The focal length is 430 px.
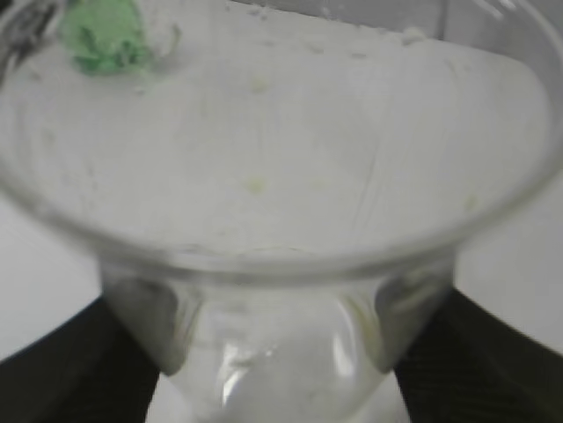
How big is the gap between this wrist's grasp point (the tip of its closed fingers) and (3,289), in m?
0.12

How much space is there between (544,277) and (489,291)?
25 millimetres

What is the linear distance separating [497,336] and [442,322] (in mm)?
10

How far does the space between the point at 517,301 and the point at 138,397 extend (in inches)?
5.54

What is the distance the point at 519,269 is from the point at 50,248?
0.645ft

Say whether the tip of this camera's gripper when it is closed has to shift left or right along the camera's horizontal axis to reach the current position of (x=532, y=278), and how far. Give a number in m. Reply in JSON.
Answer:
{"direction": "right", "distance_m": 0.100}

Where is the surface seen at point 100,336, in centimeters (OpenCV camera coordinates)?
(-3.2, 2.5, 7.7)

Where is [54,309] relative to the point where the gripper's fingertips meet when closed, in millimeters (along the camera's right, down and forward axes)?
(-86, 18, 44)

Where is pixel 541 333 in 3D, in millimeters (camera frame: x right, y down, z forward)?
(93, 50, 156)

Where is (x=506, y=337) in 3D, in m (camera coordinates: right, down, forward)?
(0.040, 0.026, 0.079)

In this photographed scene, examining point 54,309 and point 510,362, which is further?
point 54,309

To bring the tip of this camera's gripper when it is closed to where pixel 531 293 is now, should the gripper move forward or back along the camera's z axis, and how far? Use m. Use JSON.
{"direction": "forward", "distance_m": 0.047}

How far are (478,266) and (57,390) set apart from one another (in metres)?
0.16

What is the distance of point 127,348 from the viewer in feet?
0.28

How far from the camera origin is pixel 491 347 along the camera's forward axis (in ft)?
0.24

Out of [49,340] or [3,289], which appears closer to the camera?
[49,340]

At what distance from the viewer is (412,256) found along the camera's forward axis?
0.14m

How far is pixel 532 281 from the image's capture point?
172mm

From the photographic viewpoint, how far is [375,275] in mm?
131

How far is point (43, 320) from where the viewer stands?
16.3cm

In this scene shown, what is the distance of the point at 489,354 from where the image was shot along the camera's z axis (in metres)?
0.07

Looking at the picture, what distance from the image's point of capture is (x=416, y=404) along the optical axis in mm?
99

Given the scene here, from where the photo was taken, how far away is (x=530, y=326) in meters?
0.16
